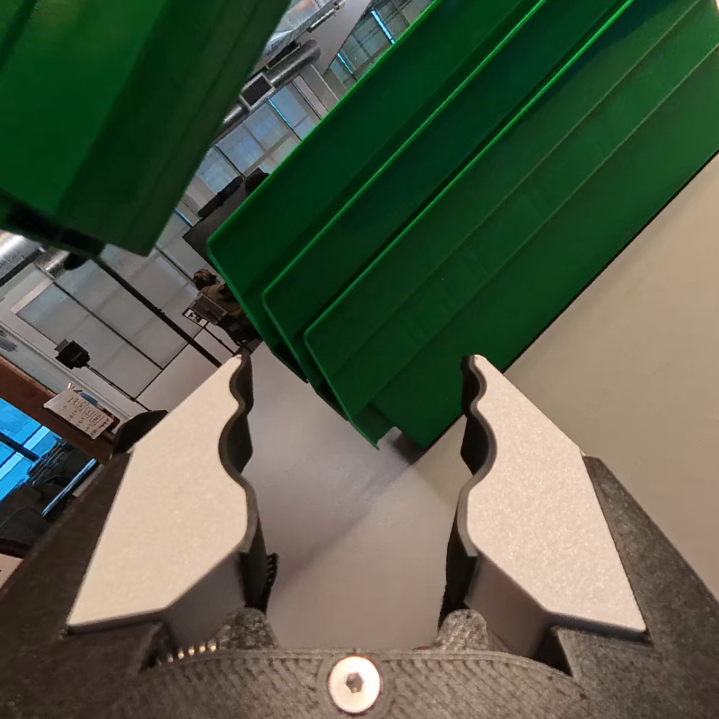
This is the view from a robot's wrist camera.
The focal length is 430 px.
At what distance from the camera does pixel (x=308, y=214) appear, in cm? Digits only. 18.7
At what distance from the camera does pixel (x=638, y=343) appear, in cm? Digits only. 19.3
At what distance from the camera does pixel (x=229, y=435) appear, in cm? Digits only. 9.6
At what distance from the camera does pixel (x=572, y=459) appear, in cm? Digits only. 8.9
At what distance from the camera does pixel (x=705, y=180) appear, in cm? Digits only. 24.9
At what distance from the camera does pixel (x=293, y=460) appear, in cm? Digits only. 36.9
